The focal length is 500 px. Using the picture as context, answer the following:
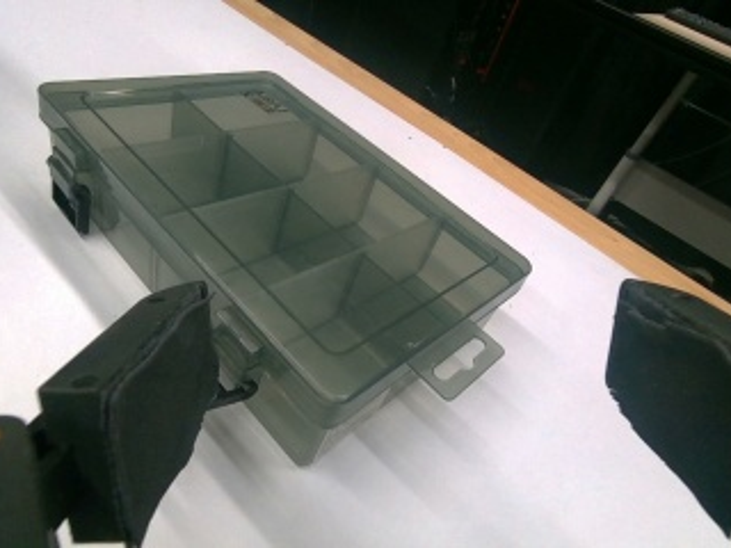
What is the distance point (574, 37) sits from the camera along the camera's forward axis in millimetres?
1510

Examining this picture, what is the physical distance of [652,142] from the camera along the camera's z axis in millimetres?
1483

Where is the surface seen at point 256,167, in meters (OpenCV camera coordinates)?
(-0.051, -0.050, 0.236)

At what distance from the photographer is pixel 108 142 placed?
0.664 feet

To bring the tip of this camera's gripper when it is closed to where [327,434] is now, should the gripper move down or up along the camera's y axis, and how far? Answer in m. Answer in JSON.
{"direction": "down", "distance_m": 0.045}

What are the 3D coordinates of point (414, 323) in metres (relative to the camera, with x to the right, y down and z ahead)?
(0.018, 0.018, 0.179)

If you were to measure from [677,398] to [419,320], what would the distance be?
0.108m

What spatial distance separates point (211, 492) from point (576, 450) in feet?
0.508

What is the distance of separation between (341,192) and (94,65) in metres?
0.219

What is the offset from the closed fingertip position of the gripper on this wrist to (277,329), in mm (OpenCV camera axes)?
(-37, 11, 45)

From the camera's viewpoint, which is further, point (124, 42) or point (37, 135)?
point (124, 42)

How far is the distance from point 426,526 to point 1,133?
0.279 metres

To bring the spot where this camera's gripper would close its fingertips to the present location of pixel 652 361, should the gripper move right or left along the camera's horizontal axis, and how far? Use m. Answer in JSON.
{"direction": "right", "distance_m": 0.038}

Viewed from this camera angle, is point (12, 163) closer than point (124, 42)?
Yes

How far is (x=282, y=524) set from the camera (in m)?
0.159

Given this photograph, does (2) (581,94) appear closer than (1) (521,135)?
Yes

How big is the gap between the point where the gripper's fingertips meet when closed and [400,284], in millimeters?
85

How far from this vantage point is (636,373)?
0.086 metres

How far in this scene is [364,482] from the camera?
0.177 metres

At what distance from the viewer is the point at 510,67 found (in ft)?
6.091

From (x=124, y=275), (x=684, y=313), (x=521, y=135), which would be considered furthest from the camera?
(x=521, y=135)

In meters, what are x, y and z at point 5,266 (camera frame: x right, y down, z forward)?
(-0.144, -0.003, 0.198)

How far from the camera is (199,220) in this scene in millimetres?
183

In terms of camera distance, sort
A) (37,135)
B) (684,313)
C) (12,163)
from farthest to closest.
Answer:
(37,135)
(12,163)
(684,313)

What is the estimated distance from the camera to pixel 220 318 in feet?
0.535

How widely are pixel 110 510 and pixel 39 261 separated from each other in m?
0.179
